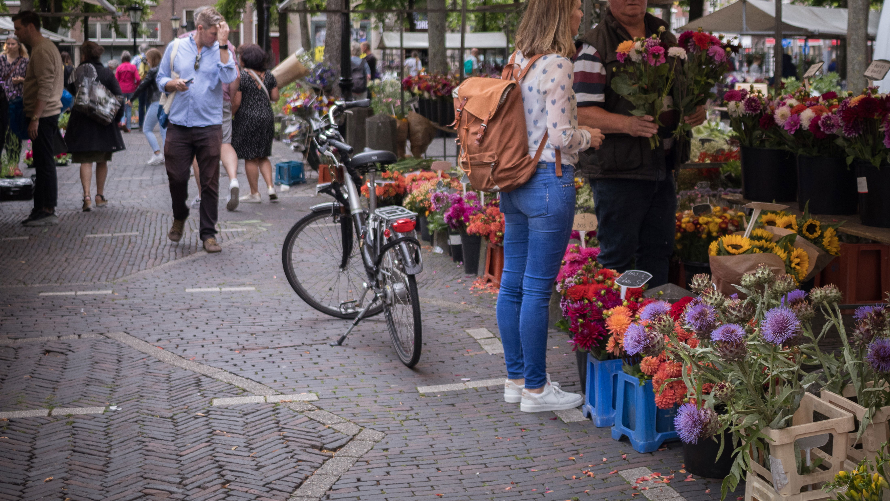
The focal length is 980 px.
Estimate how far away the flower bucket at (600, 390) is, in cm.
432.4
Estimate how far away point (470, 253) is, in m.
7.465
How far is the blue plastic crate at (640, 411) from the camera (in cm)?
404.3
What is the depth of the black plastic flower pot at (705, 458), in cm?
374.0
